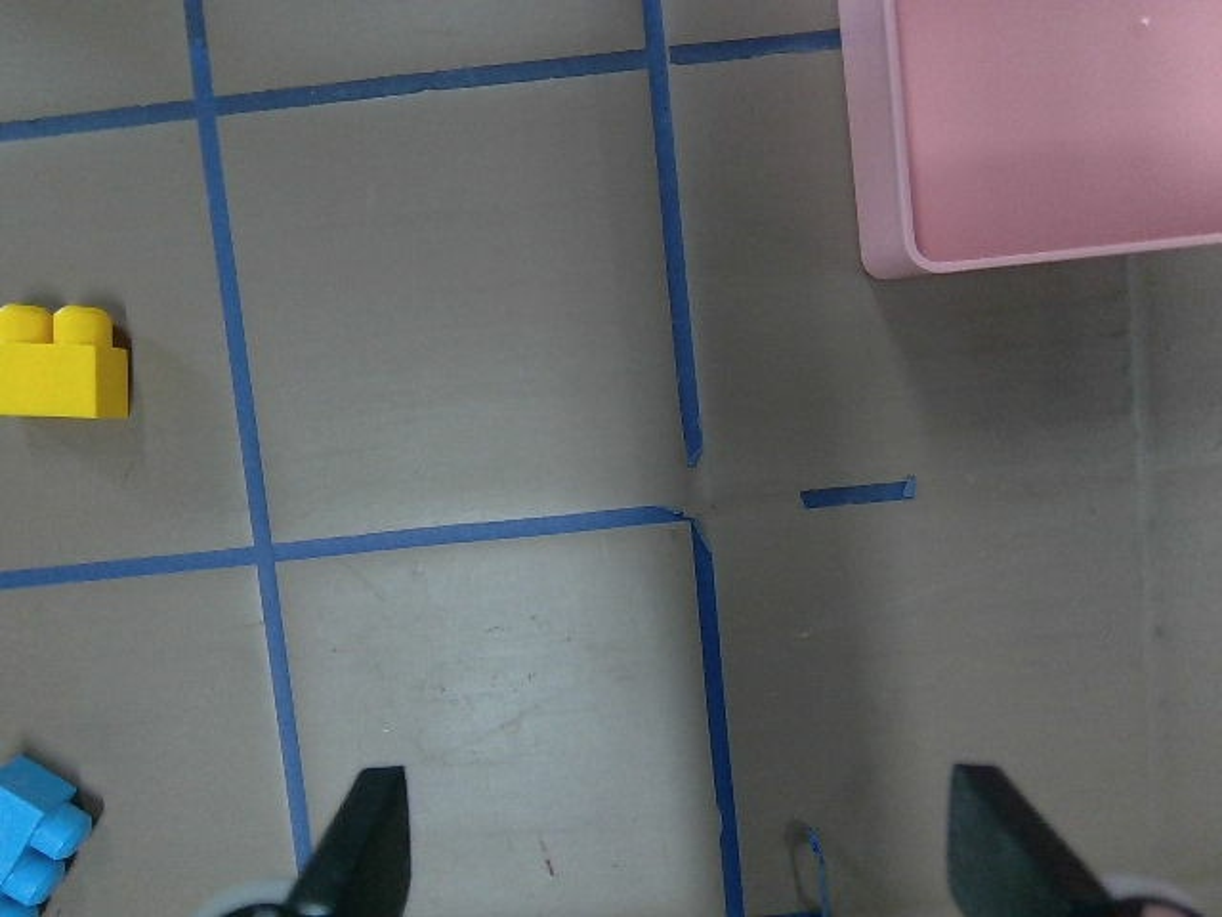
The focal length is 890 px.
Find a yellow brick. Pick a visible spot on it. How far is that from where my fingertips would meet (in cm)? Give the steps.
Where the fingertips would meet: pixel (684, 779), depth ≈ 16.0 cm
Yellow brick: pixel (62, 362), depth ≈ 45.0 cm
Forward = object depth − fingertip depth = 45.0 − 16.0 = 29.0 cm
Right of the fingertips ≈ -29.5 cm
Down from the fingertips ≈ -10.9 cm
Total distance = √(forward² + right² + down²) = √(29.0² + (-29.5)² + (-10.9)²) = 42.8 cm
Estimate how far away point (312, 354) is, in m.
0.478
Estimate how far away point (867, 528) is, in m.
0.480
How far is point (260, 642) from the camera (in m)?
0.492
